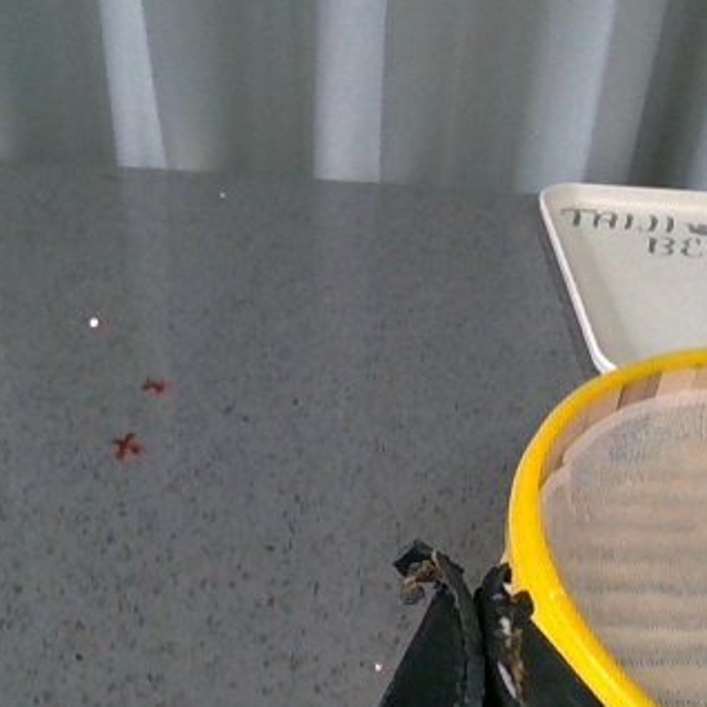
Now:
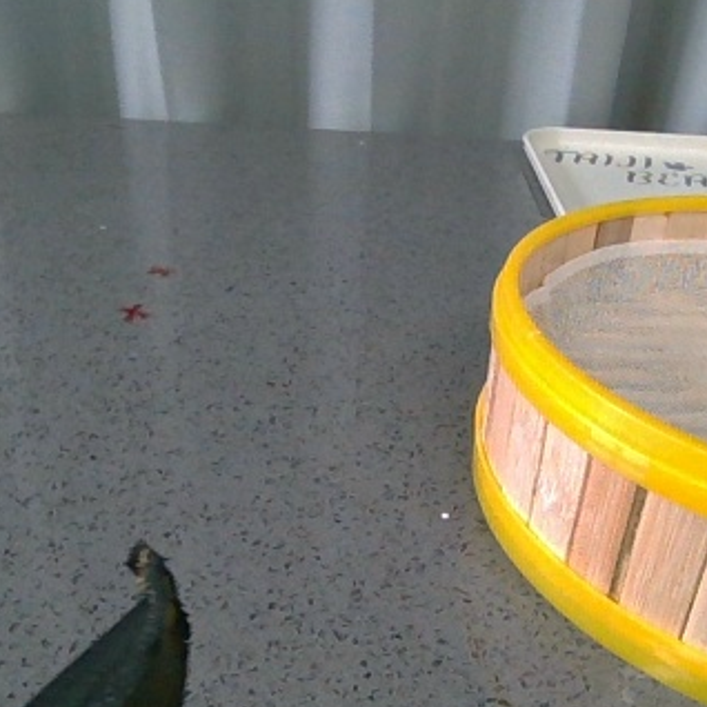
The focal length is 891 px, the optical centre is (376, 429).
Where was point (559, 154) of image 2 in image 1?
[576, 214]
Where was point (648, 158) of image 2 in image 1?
[670, 220]
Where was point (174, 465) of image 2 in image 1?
[165, 669]
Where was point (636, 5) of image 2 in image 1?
[661, 54]
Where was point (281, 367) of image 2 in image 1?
[281, 525]
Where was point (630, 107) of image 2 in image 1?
[652, 147]
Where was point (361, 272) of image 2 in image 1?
[367, 384]
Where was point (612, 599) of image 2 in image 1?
out of view
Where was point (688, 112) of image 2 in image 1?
out of view
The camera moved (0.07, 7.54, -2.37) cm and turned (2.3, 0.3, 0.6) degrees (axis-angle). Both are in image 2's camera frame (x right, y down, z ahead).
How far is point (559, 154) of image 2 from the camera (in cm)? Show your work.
Match in image 1: (576, 214)
Lens distortion: small
With the camera's turn undone = (576, 214) rotated by (-2.3, -0.3, -0.6) degrees = (567, 250)
Parallax in y = 250 - 154 = 96 px
Pixels from centre = 250 - 429 = -179 px
Depth = (focal length × move down - pixels from centre × move ahead) / parallax = (891 × 7.54 - (-179) × (-2.37)) / 96 = (6718.14 - 424.23) / 96 = 6293.91 / 96 = 65.6 cm
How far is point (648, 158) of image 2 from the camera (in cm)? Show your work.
Match in image 1: (670, 220)
Lens distortion: small
With the camera's turn undone = (670, 220) rotated by (-2.3, -0.3, -0.6) degrees = (660, 255)
Parallax in y = 255 - 158 = 97 px
Pixels from centre = 255 - 429 = -174 px
Depth = (focal length × move down - pixels from centre × move ahead) / parallax = (891 × 7.54 - (-174) × (-2.37)) / 97 = (6718.14 - 412.38) / 97 = 6305.76 / 97 = 65.0 cm
